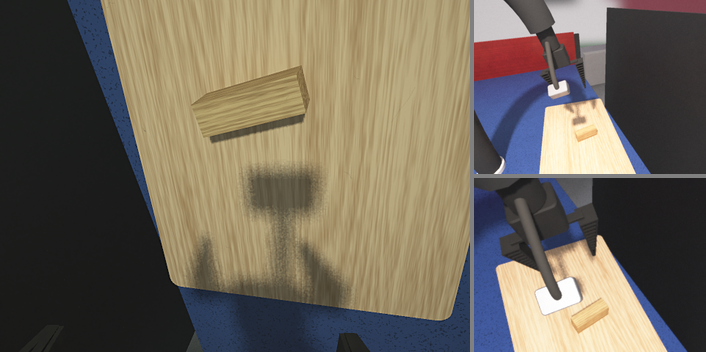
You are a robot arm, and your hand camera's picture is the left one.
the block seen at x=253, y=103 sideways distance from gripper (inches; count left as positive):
-0.9
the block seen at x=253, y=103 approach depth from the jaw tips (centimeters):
20.3
